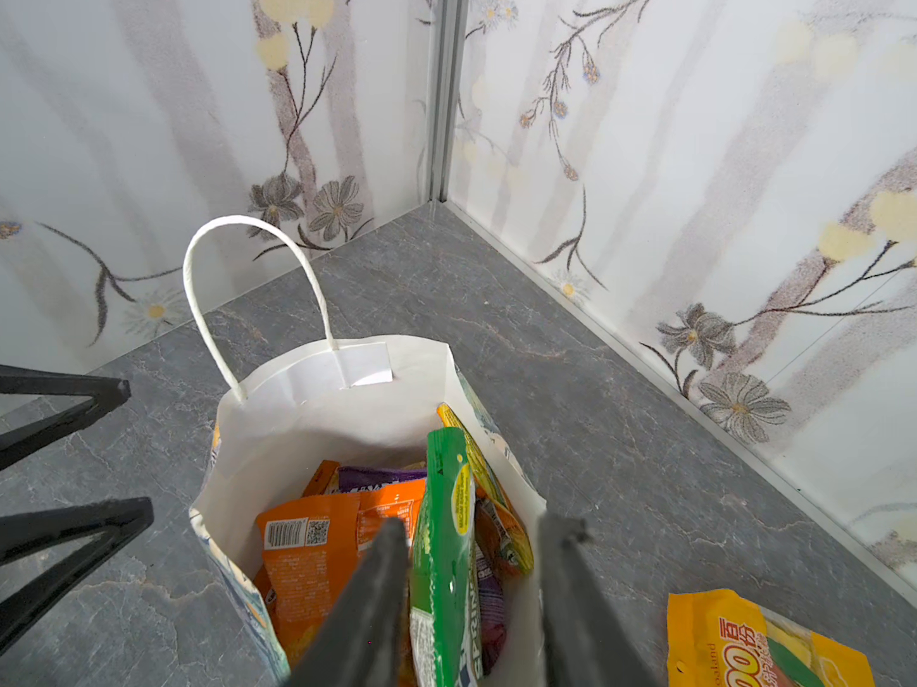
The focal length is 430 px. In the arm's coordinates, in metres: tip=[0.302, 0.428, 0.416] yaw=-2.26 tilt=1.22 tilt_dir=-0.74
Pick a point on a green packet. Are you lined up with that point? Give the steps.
Green packet: at (442, 586)
Going straight down, the gripper lands at: (415, 676)
Offset right in the picture ≈ 0.003 m
Offset up in the picture ≈ 0.013 m
Picture right, in the arm's axes = (cos(yaw), sin(yaw)) = (cos(-2.26), sin(-2.26)) = (-0.636, -0.772)
Picture up, in the arm's axes = (-sin(yaw), cos(yaw)) = (0.772, -0.636)
Move = offset right × picture right + offset up × picture up = 0.003 × (-0.636, -0.772) + 0.013 × (0.772, -0.636) = (0.008, -0.011) m
Target = tip + move = (0.302, 0.428) + (0.008, -0.011) = (0.310, 0.417) m
Distance to move = √(0.008² + (-0.011)²) = 0.014 m
Lined up (within 0.02 m)? 0.014 < 0.02, so yes
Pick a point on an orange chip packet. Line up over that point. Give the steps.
Orange chip packet: at (738, 646)
Going straight down, the gripper lands at: (415, 676)
Offset right in the picture ≈ 0.279 m
Offset up in the picture ≈ 0.014 m
Picture right, in the arm's axes = (cos(yaw), sin(yaw)) = (cos(-2.26), sin(-2.26)) = (-0.636, -0.772)
Picture up, in the arm's axes = (-sin(yaw), cos(yaw)) = (0.772, -0.636)
Move = offset right × picture right + offset up × picture up = 0.279 × (-0.636, -0.772) + 0.014 × (0.772, -0.636) = (-0.167, -0.224) m
Target = tip + move = (0.302, 0.428) + (-0.167, -0.224) = (0.135, 0.204) m
Distance to move = √((-0.167)² + (-0.224)²) = 0.279 m
Lined up to begin with (within 0.02 m)? 0.279 ≥ 0.02, so no
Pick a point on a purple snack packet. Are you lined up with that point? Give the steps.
Purple snack packet: at (358, 477)
Going straight down, the gripper lands at: (415, 676)
Offset right in the picture ≈ -0.058 m
Offset up in the picture ≈ 0.113 m
Picture right, in the arm's axes = (cos(yaw), sin(yaw)) = (cos(-2.26), sin(-2.26)) = (-0.636, -0.772)
Picture up, in the arm's axes = (-sin(yaw), cos(yaw)) = (0.772, -0.636)
Move = offset right × picture right + offset up × picture up = -0.058 × (-0.636, -0.772) + 0.113 × (0.772, -0.636) = (0.124, -0.027) m
Target = tip + move = (0.302, 0.428) + (0.124, -0.027) = (0.426, 0.401) m
Distance to move = √(0.124² + (-0.027)²) = 0.127 m
Lined up (within 0.02 m)? 0.127 ≥ 0.02, so no
